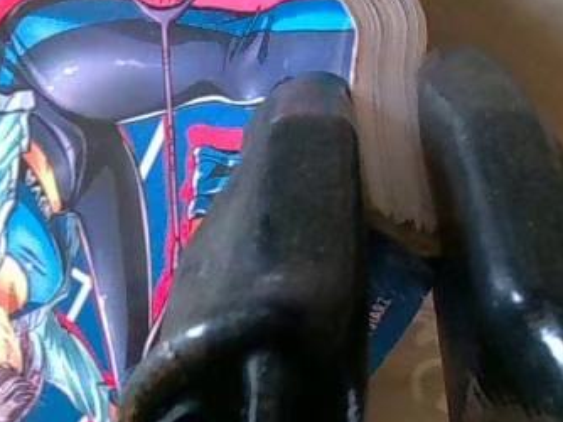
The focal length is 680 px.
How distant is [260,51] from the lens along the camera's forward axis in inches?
5.24

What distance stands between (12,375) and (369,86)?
0.189 metres

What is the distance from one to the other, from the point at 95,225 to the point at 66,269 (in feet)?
0.074

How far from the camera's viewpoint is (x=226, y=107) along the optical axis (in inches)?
5.64

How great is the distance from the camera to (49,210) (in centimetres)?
20.0

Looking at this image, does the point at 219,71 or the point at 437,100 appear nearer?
the point at 437,100

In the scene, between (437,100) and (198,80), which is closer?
(437,100)

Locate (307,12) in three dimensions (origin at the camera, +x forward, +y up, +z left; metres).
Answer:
(0.125, 0.037, -0.005)

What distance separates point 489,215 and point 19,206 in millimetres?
176

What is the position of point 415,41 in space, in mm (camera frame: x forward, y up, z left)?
(103, 27, -21)

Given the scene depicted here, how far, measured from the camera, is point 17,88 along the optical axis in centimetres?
19.3

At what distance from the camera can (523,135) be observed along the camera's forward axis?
0.064 m

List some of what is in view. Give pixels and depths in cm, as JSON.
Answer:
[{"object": "book", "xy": [91, 152], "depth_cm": 18.0}]

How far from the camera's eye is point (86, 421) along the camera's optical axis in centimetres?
21.6

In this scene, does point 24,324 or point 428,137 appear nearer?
point 428,137

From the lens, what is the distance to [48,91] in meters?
0.184

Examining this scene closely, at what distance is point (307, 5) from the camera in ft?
0.410
